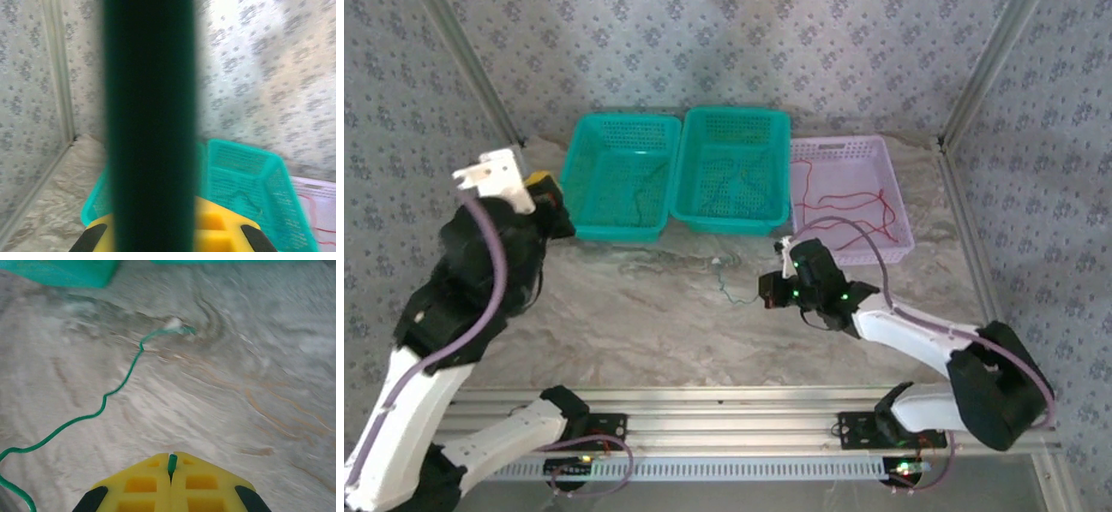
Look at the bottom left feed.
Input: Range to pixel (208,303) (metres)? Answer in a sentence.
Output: The camera is separated from pixel (208,303) by 0.209 m.
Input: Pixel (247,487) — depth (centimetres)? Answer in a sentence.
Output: Along the camera's viewing axis, pixel (247,487) is 6.3 cm out.
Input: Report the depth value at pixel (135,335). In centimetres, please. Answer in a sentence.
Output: The camera sees pixel (135,335) at a depth of 25.2 cm.
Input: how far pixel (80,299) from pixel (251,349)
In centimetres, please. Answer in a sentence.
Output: Pixel (80,299) and pixel (251,349) are 29.3 cm apart.
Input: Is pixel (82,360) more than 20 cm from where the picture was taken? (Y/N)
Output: Y
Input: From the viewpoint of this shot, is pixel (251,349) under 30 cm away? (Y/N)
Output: Y
